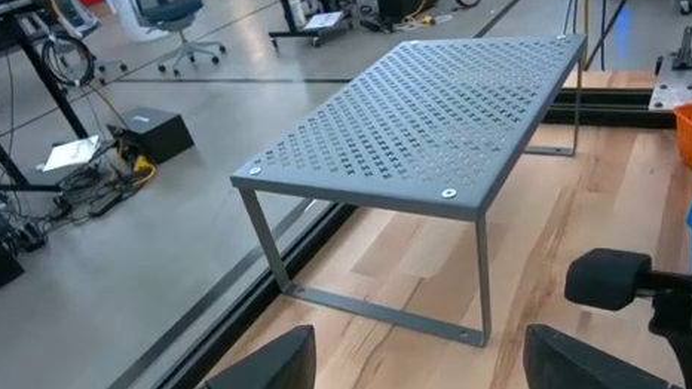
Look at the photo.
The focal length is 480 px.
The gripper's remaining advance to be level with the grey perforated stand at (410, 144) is 0.288 m.
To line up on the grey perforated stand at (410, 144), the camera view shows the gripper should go up.
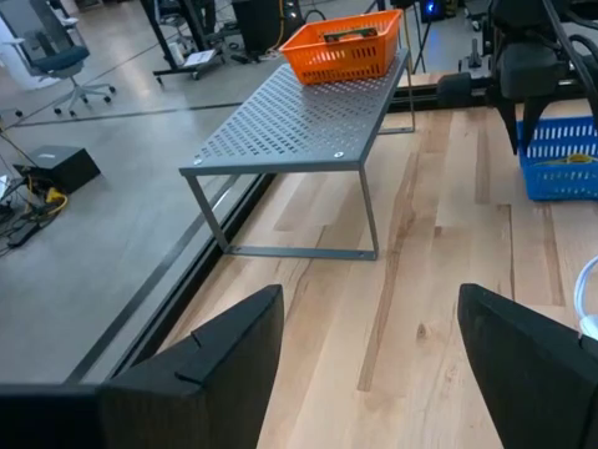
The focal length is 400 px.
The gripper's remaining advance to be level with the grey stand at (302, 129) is 0.380 m.
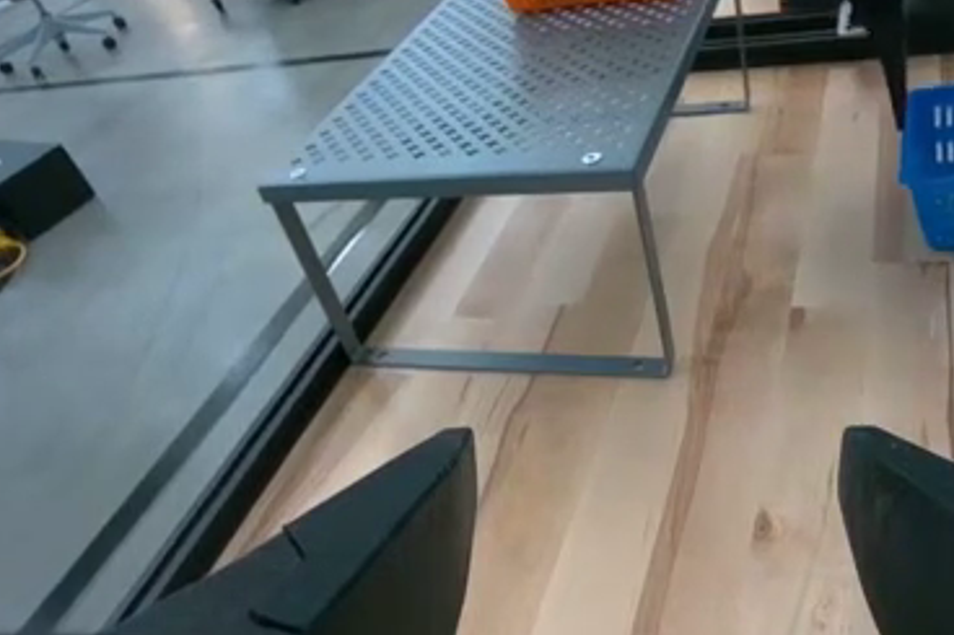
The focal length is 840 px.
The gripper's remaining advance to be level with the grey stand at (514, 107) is 0.377 m.
